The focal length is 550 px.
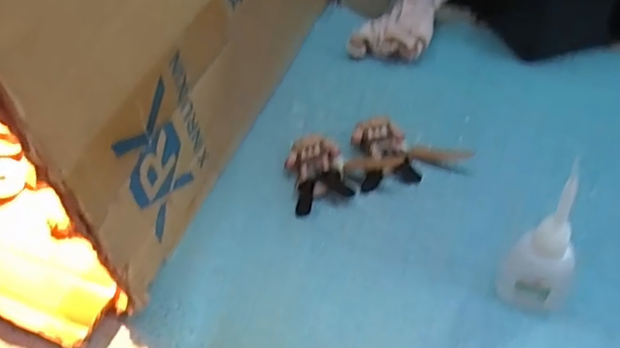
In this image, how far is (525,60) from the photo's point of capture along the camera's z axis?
0.432 m

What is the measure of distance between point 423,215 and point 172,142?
0.521 feet

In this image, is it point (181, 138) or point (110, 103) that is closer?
point (110, 103)

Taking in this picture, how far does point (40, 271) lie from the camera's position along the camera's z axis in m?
0.329

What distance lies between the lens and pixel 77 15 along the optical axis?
216 mm

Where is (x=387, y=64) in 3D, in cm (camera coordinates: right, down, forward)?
(6.2, -8.7, 44.2)

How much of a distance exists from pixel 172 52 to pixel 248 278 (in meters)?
0.136

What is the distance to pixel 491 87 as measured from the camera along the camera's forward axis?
41.7 cm

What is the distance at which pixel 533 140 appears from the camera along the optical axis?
379 millimetres

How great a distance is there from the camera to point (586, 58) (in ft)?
1.395

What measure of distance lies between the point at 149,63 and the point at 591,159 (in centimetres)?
28.2

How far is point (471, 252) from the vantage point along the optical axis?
1.080ft

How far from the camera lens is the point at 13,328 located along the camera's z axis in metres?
0.318

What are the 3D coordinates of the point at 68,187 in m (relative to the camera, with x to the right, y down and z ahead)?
(-0.098, 0.006, 0.224)

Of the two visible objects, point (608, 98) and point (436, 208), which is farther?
point (608, 98)

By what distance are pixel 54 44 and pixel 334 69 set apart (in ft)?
0.869

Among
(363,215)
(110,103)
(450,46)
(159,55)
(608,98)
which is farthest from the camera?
(450,46)

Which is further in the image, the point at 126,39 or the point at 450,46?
the point at 450,46

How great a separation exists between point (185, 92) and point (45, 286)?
0.140 meters

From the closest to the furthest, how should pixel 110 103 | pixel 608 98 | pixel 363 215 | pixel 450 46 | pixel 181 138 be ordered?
pixel 110 103 → pixel 181 138 → pixel 363 215 → pixel 608 98 → pixel 450 46

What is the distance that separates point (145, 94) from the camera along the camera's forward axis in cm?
27.1

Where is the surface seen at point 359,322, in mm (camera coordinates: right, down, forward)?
(27, 81, 304)
